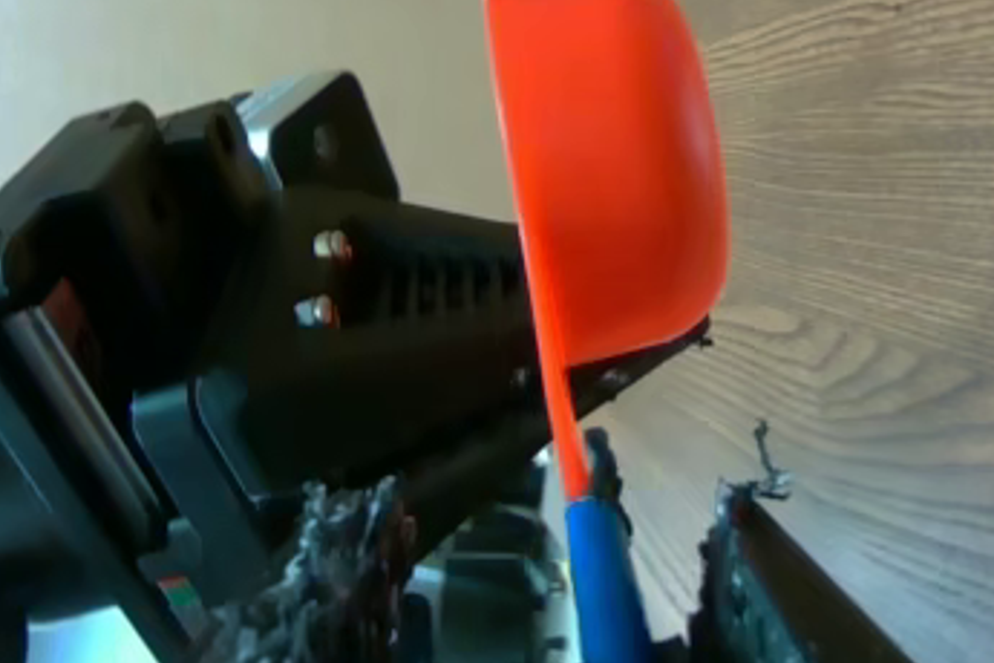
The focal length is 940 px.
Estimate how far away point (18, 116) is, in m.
0.737
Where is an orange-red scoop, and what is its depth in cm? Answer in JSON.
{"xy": [600, 73], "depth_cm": 12.2}
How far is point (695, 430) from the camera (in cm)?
57.7
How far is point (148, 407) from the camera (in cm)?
12.6
